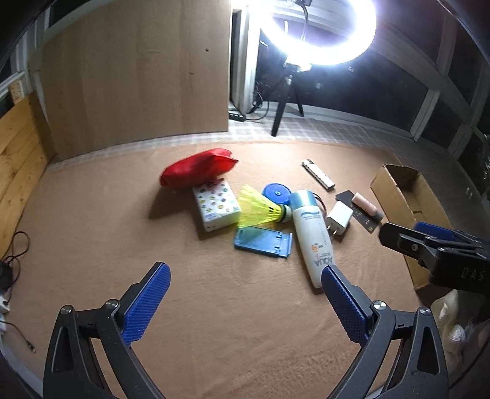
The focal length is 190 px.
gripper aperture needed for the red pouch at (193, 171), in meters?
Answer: 0.045 m
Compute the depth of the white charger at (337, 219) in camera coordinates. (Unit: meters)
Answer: 0.269 m
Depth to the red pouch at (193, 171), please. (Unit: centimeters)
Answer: 25.8 cm
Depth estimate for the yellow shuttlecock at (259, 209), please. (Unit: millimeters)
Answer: 245 mm
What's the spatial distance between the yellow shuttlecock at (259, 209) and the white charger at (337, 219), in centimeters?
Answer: 12.8 cm
